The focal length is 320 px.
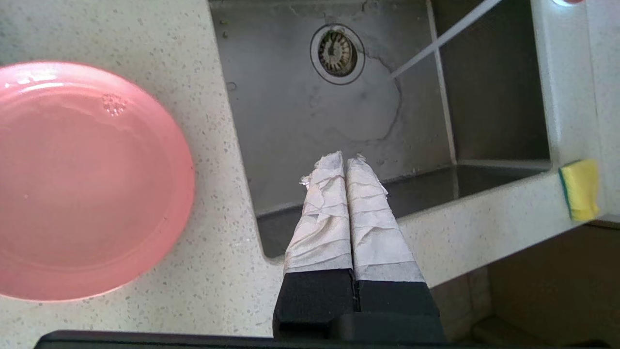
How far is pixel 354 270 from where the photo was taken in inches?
3.07

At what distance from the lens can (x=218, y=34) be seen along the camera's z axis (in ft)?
1.786

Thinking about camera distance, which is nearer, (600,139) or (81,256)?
(81,256)

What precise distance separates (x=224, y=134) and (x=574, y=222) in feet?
1.847

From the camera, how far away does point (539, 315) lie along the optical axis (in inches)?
48.16

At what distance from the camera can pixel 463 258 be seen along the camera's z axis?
43.7cm

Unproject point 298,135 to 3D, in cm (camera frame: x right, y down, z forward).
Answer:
(-2.3, -7.9, 59.2)

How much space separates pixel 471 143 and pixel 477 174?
0.102 metres

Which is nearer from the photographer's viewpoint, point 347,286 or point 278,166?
point 347,286

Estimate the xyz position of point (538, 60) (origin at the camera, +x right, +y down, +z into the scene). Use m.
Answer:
(0.367, -0.189, 0.509)

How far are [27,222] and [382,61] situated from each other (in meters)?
0.613

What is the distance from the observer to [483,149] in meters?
0.629

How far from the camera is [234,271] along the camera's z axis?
33.4 centimetres

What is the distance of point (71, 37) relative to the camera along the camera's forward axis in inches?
11.14

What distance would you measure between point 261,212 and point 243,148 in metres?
0.117

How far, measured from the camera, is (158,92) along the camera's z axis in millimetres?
308
